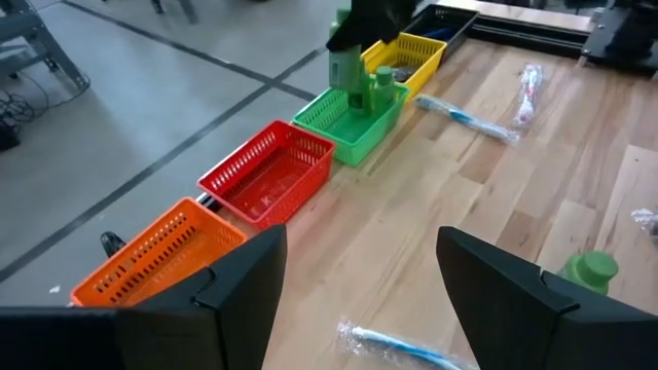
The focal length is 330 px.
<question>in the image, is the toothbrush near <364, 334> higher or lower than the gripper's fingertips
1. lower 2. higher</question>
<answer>1. lower</answer>
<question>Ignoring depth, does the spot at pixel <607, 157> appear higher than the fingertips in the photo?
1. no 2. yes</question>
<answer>2. yes</answer>
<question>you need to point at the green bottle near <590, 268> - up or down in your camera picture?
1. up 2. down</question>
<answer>2. down</answer>
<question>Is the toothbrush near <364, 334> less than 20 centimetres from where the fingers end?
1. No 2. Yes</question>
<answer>1. No</answer>
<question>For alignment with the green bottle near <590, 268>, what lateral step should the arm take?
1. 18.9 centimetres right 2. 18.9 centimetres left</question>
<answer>1. 18.9 centimetres right</answer>
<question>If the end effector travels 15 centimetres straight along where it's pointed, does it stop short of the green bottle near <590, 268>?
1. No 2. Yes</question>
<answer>1. No</answer>
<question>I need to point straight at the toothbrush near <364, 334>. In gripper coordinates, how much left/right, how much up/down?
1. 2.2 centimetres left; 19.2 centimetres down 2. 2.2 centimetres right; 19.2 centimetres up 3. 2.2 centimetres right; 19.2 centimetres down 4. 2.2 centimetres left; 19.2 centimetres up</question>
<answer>3. 2.2 centimetres right; 19.2 centimetres down</answer>
